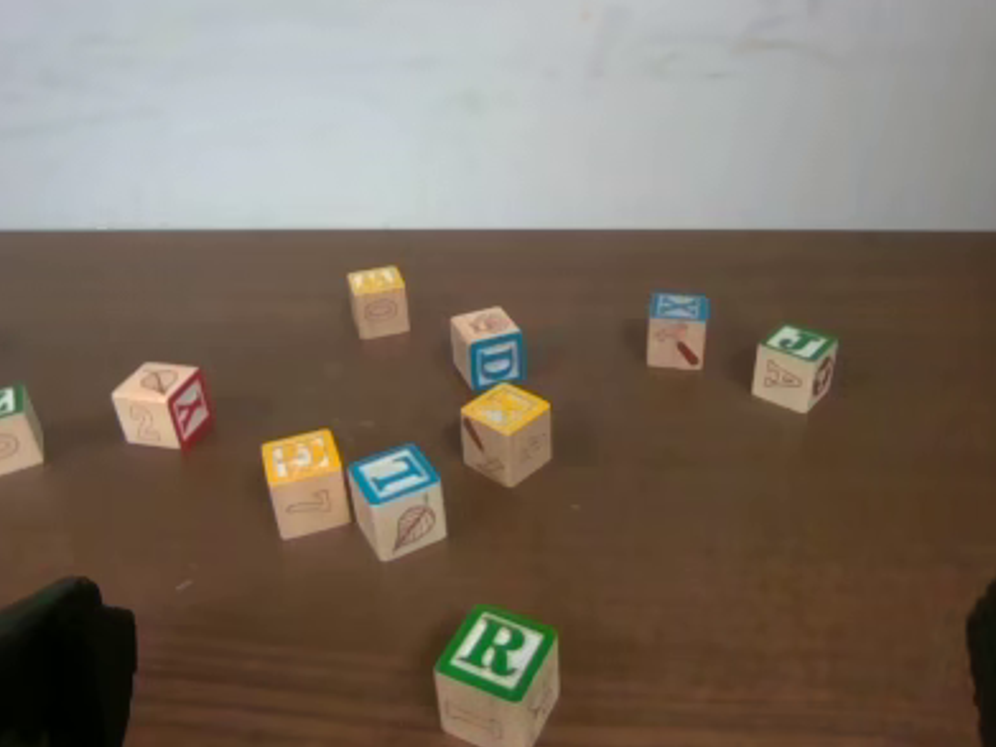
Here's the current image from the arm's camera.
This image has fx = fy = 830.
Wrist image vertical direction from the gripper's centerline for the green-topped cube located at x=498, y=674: down
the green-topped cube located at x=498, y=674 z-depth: 0.25 m
